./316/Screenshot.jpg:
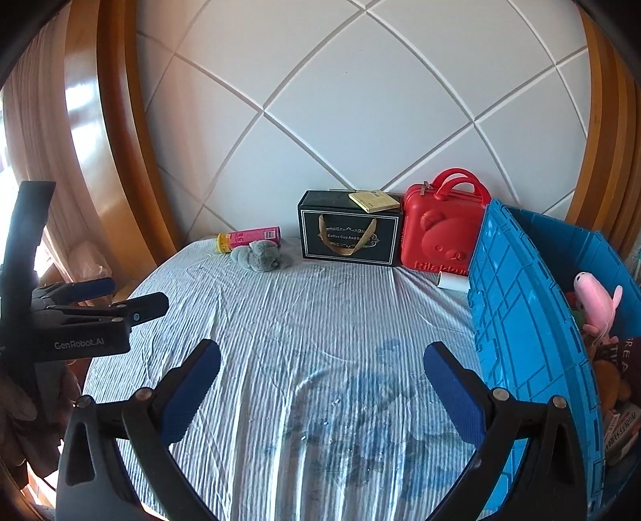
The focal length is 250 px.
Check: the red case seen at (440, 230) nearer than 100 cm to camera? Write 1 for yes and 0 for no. 1
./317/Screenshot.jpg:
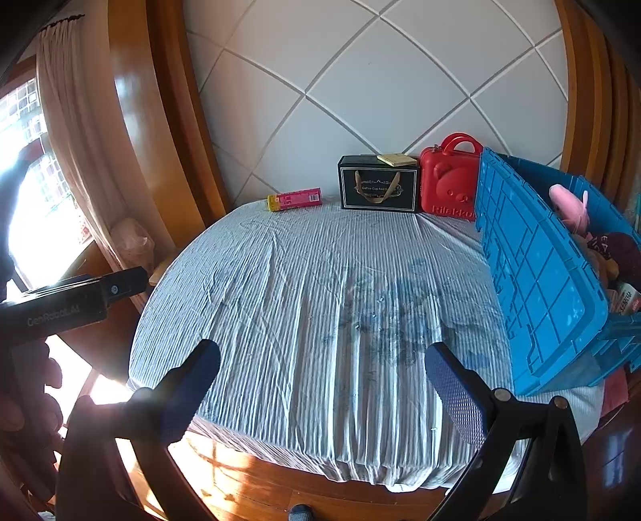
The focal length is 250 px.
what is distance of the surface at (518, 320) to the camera around 32.4 cm
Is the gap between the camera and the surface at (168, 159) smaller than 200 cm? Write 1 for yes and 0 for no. 1
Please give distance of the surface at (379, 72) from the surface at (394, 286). around 72.8 cm
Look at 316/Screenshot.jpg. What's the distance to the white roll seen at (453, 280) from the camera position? around 61.7 cm
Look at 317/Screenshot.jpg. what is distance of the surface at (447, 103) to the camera around 63.9 cm
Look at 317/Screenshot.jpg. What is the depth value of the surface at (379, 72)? around 63.3 cm
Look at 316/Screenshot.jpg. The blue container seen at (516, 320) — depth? around 27.7 cm
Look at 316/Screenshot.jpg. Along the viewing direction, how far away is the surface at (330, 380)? around 47.5 cm
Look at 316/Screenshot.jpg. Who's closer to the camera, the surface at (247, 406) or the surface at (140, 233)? the surface at (247, 406)
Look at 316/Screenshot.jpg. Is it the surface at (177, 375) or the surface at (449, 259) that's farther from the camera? the surface at (449, 259)
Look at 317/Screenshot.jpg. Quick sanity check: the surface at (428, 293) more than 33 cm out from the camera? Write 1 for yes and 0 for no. 1
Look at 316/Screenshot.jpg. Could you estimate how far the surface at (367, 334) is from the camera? around 55.6 cm
